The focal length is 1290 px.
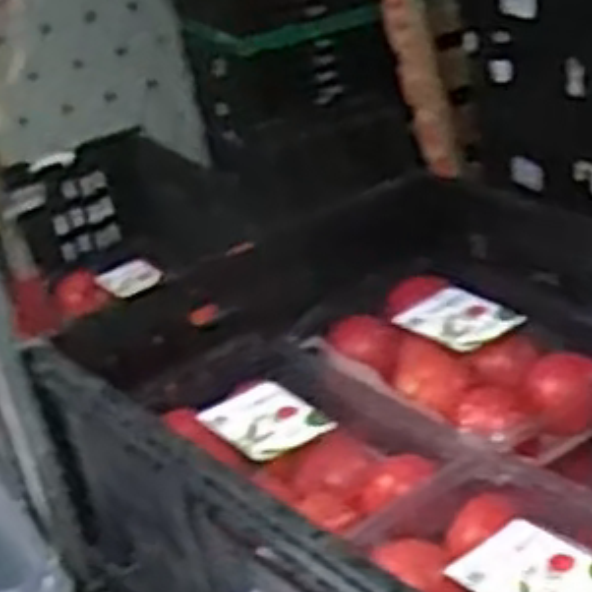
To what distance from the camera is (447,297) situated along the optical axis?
3.362ft

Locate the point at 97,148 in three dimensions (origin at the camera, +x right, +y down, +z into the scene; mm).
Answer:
(-254, -189, 1746)

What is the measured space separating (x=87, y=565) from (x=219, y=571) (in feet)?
0.751

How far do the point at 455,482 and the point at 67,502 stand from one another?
0.335m

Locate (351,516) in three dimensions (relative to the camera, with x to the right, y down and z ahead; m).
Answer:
(0.036, 0.145, 0.845)

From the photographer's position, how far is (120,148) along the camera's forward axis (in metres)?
1.705

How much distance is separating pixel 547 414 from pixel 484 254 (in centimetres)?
19.8

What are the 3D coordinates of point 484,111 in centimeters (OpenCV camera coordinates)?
(42.8, -41.6, 293.7)

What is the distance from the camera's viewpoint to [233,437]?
2.995ft

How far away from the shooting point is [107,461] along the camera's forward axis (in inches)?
37.90

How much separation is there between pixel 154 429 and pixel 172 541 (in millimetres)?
99

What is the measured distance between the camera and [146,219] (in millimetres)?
1732

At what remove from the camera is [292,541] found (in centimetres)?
68.8

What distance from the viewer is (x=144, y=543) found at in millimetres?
959

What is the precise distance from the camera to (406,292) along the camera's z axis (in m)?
1.111

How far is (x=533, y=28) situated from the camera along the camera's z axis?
2668 mm
